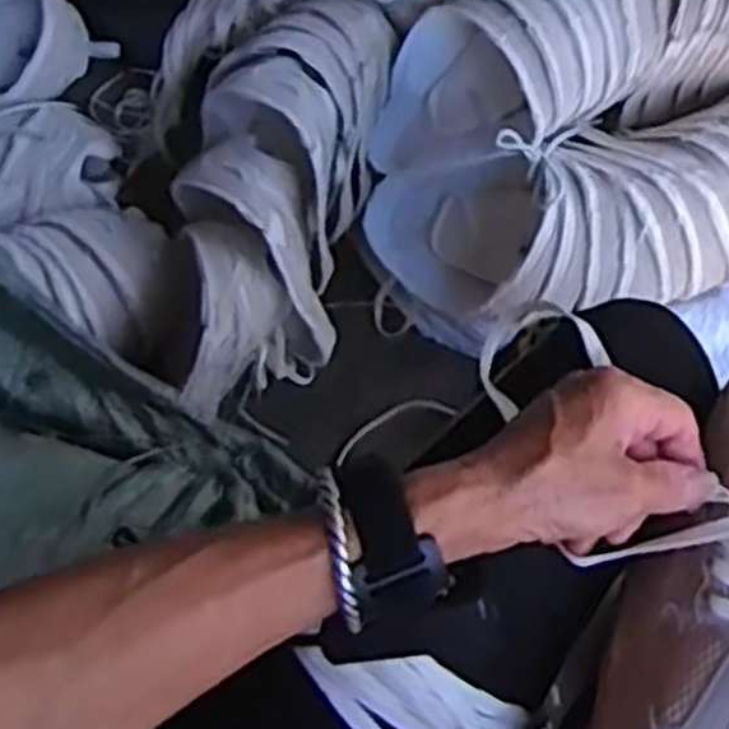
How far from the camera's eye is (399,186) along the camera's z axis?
0.991m

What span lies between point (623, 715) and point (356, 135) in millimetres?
650

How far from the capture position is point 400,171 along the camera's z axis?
38.86 inches

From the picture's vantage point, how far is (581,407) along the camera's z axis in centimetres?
39.8

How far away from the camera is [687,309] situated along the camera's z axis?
91.4 cm

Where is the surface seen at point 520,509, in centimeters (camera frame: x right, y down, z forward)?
(6.0, 5.3, 38.1)

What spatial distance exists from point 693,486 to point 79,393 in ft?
2.015

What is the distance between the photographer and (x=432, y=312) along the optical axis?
979mm

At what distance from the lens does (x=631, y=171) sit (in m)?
0.839

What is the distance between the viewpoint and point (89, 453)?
0.883 m

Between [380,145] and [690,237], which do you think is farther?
[380,145]

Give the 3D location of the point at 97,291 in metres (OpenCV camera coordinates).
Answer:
(-0.252, -0.075, 0.977)

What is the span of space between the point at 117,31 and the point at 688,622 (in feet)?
3.023

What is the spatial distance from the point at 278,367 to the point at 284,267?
11.4 centimetres

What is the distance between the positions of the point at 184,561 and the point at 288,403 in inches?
24.85

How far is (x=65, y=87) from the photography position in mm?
1101

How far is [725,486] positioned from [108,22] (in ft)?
2.974

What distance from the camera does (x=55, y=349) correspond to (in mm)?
884

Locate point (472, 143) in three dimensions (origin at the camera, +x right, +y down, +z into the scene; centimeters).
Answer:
(10.4, -21.3, 92.8)
